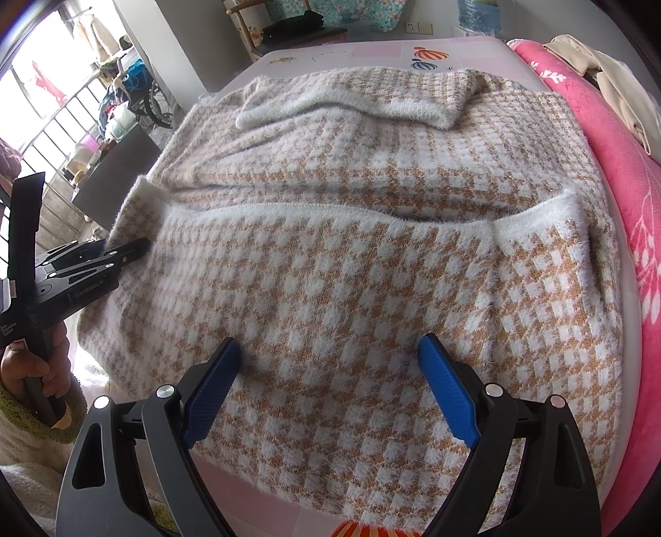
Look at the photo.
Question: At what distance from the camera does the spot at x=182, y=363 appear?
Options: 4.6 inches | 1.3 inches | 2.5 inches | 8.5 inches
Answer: 4.6 inches

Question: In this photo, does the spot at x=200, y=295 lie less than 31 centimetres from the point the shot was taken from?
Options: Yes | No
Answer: Yes

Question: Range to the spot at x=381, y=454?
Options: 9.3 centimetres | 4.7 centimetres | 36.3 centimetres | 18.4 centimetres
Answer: 9.3 centimetres

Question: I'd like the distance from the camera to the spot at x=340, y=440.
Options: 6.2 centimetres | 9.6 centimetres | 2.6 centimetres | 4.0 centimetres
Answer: 9.6 centimetres

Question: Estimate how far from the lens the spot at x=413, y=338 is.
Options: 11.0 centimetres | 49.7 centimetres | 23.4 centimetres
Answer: 11.0 centimetres

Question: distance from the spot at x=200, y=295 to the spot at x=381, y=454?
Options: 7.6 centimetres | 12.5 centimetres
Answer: 12.5 centimetres

